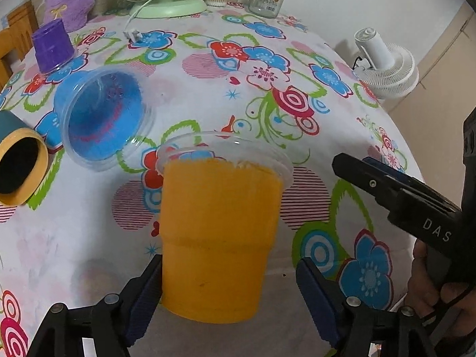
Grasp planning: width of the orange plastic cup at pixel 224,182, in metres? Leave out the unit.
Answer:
0.057
